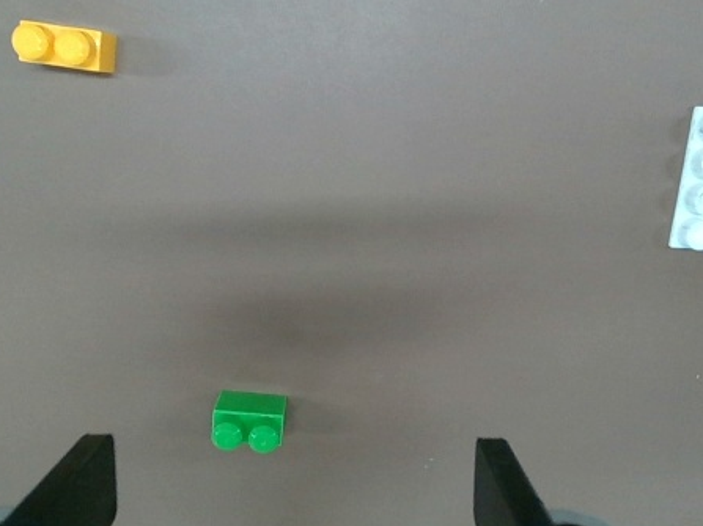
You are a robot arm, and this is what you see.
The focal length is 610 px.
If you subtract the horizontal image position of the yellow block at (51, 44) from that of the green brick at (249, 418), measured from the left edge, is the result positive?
Yes.

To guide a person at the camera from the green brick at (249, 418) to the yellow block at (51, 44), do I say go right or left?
Left.

